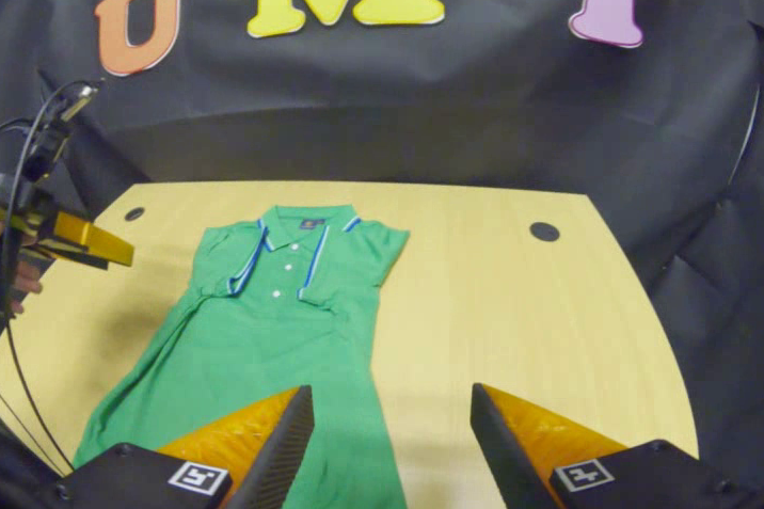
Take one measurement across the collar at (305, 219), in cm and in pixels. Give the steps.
True span: about 16.1 cm
Edge pixels: (265, 230), (352, 207)
Span in pixels = sqrt((352 - 265)^2 + (230 - 207)^2) = 90 px
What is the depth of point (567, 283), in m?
0.438
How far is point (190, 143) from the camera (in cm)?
65.6
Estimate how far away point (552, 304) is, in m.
0.409
